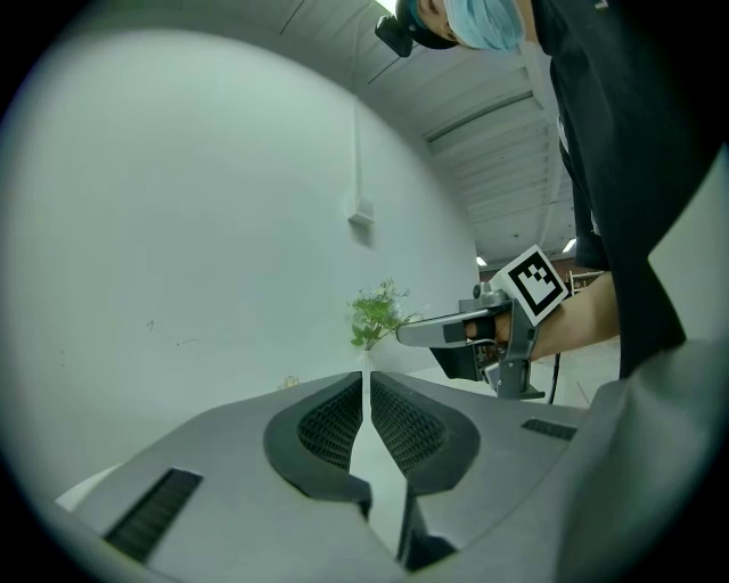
<question>The surface at x=344, y=338 to the surface at x=317, y=175, how far in millimeters?</question>
<answer>538 millimetres</answer>
<question>Would you say the surface at x=428, y=363 is behind the surface at x=451, y=187, depth-wise, from the camera's view?</question>
<answer>nope</answer>
<question>the surface at x=507, y=339 or the surface at x=317, y=175 nearer to camera</question>
<answer>The surface at x=507, y=339 is closer.</answer>
